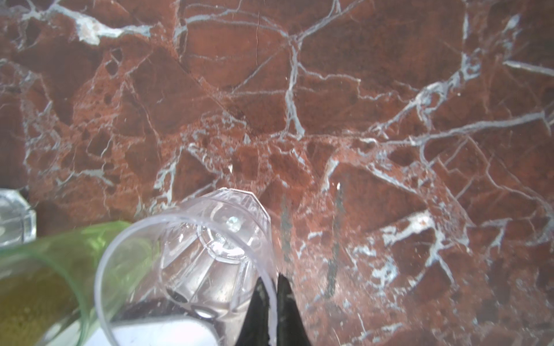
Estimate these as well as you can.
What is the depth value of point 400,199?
~18.7 cm
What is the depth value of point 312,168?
~18.3 cm
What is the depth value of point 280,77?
~17.7 cm
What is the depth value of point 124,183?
~18.2 cm
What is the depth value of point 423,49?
~17.6 cm
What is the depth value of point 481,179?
~18.6 cm
